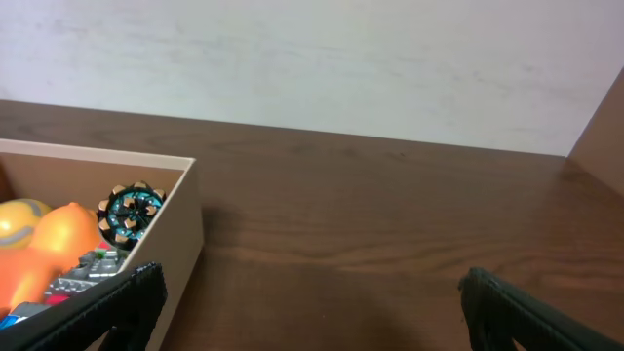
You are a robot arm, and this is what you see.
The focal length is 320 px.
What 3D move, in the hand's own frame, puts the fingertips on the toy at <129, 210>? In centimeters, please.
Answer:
left: 12.8 cm, then down: 4.4 cm, then forward: 11.9 cm
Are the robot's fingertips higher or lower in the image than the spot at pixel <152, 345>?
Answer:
higher
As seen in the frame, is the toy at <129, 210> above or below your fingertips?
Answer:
above
